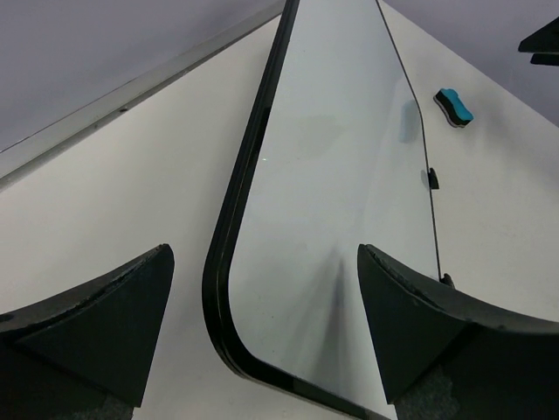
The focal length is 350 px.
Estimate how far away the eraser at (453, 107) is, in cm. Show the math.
Physical size ≈ 7.4 cm
Edge pixels: (441, 89), (465, 125)
Size in the image = √((465 - 441)² + (125 - 89)²) = 43 px
Distance from the camera = focal length × physical size / size in the image = 350 × 7.4 / 43 = 60.2 cm
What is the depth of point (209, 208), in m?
0.327
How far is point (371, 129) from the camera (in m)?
0.255
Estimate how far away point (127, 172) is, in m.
0.315
